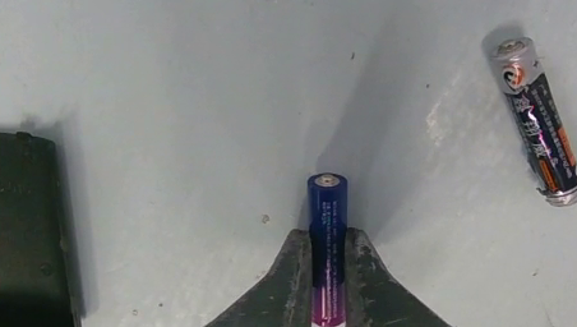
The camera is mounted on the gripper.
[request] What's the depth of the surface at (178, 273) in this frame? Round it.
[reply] 16 cm
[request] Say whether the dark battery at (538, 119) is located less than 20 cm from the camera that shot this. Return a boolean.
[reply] True
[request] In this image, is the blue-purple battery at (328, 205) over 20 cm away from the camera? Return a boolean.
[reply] False
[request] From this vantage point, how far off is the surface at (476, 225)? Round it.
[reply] 14 cm
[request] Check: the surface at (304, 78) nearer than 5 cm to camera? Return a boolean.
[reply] False
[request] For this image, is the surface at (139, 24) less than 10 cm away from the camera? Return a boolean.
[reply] False
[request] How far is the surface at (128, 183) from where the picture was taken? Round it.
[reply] 15 cm
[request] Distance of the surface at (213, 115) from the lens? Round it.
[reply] 14 cm
